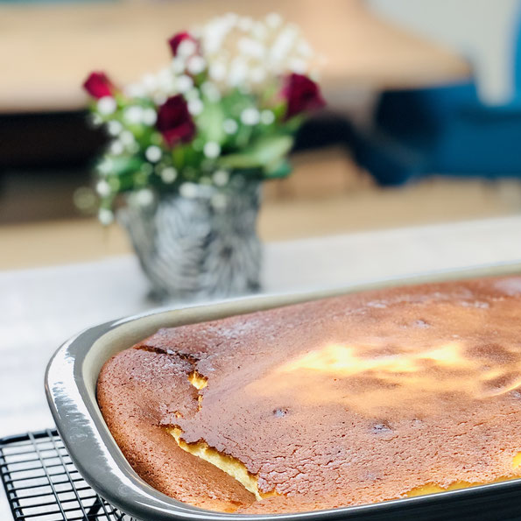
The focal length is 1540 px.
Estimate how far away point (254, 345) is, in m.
0.772
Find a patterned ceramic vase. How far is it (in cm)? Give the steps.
Position in the image: (197, 240)
Edges: (118, 221), (260, 249)
Size in the image = sqrt((260 - 118)**2 + (249 - 221)**2) = 145 px
True size ~ 10.4 cm
Distance = focal length * true size / size in the image = 1540 * 10.4 / 145 = 110.5 cm
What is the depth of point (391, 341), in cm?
77.0
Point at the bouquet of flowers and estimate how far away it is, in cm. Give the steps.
Position in the image: (206, 112)
Edges: (98, 172), (313, 53)
Size in the image = sqrt((313 - 98)**2 + (172 - 53)**2) = 246 px
True size ~ 17.6 cm
Distance = focal length * true size / size in the image = 1540 * 17.6 / 246 = 110.2 cm
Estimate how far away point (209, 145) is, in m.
1.092
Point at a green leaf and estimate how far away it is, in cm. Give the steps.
Position in the image: (260, 154)
Edges: (221, 165), (293, 144)
Size in the image = sqrt((293 - 221)**2 + (165 - 144)**2) = 75 px
True size ~ 5.4 cm
Distance = focal length * true size / size in the image = 1540 * 5.4 / 75 = 110.9 cm
